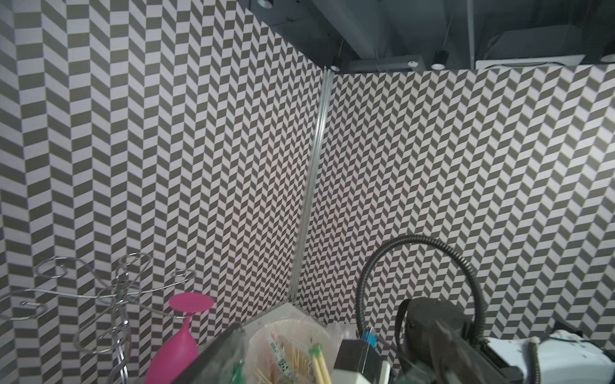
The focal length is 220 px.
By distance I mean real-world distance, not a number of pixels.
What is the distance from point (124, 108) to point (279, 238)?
0.55 metres

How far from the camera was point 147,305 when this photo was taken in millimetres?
530

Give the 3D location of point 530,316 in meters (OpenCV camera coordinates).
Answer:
(0.506, 0.256, 0.530)

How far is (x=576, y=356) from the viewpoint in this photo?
0.28 m

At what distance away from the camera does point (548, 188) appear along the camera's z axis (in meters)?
0.49

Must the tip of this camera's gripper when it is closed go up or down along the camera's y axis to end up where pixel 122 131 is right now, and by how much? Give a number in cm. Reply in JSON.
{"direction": "up", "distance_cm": 18.4}

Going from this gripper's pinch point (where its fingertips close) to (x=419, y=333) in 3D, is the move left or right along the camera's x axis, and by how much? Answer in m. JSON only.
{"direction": "right", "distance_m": 0.097}

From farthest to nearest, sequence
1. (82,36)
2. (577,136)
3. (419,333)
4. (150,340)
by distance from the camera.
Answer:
(150,340) → (577,136) → (82,36) → (419,333)

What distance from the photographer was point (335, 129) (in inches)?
31.18

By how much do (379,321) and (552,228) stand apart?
531mm

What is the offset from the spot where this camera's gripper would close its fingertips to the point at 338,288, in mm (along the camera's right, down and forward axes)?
(50, 251, 742)

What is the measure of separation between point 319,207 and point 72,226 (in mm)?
643

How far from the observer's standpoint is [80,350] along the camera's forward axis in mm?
445

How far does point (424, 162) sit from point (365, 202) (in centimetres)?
21.9

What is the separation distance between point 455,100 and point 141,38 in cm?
71.5

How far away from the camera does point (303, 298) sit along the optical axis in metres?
0.94

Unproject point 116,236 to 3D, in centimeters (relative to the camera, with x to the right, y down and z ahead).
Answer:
(-44.0, 6.1, 44.9)

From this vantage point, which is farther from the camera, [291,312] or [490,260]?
[291,312]

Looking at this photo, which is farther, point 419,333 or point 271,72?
point 271,72

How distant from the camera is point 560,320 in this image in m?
0.50

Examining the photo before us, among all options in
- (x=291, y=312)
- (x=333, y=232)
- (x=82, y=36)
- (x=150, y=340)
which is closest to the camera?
(x=82, y=36)

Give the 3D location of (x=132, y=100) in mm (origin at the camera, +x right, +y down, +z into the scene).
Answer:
(-369, -189, 408)

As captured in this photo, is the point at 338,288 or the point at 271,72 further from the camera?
the point at 338,288

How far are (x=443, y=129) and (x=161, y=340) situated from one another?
94.3 cm

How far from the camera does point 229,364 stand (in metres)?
0.08

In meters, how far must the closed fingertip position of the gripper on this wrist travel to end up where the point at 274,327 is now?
0.46

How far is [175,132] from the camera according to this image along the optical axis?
0.48 meters
